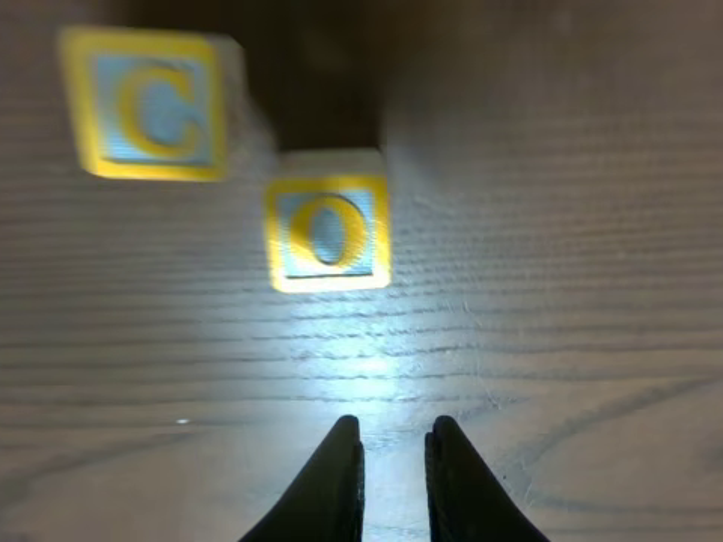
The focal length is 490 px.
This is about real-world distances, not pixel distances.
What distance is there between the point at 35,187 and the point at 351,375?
0.11 metres

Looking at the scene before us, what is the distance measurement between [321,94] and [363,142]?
17 millimetres

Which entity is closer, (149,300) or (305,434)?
(149,300)

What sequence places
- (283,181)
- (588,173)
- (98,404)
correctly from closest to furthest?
1. (283,181)
2. (588,173)
3. (98,404)

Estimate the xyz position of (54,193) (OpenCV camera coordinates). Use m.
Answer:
(-0.087, -0.022, 0.143)

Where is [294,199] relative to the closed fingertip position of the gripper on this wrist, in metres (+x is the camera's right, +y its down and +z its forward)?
(-0.020, -0.051, 0.020)

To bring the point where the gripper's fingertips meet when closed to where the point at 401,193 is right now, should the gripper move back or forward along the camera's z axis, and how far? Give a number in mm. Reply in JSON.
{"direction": "forward", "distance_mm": 51}

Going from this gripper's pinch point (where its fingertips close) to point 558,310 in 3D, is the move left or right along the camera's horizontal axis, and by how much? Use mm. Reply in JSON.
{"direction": "right", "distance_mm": 63}

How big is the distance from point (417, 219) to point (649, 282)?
85 mm

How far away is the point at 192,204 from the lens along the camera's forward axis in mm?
146

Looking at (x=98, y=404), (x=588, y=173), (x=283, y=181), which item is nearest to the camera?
(x=283, y=181)

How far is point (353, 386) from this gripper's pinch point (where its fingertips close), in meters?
0.08

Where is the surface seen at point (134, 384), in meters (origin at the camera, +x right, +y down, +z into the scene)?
(-0.077, 0.039, 0.171)

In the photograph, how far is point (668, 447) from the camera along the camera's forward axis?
0.20m

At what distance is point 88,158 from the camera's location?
0.11 m

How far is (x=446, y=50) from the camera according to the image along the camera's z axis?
0.428 feet

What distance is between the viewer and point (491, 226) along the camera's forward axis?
0.498 ft

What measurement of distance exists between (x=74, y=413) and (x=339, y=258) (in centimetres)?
12.0

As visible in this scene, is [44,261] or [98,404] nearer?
[44,261]

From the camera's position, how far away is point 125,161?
0.361 ft

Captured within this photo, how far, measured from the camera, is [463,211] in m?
0.15

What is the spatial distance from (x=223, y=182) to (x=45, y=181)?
0.160 feet

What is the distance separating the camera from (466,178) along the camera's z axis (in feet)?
0.48

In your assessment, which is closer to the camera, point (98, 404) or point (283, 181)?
point (283, 181)

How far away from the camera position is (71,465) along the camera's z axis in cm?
18.5

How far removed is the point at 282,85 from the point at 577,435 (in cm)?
16.8

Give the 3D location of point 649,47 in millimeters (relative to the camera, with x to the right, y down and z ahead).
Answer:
(81, -63, 131)
